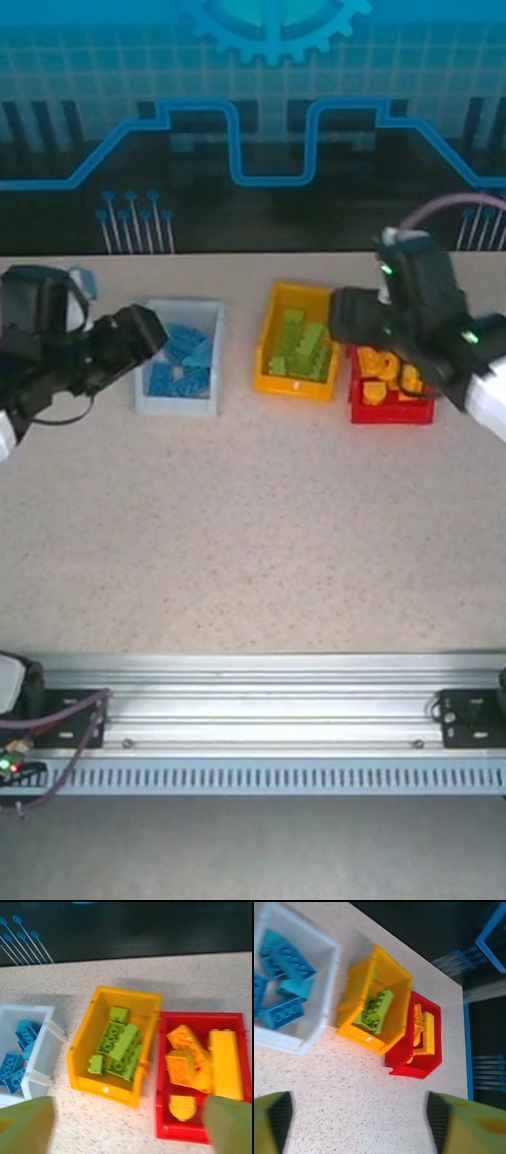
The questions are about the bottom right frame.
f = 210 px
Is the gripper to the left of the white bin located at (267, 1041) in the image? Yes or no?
No.

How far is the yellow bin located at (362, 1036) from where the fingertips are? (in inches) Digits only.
11.2

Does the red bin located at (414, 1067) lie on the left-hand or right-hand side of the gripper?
right

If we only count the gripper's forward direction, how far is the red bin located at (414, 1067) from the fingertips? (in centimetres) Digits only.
30.7

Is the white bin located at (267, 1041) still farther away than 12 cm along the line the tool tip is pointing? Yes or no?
Yes.

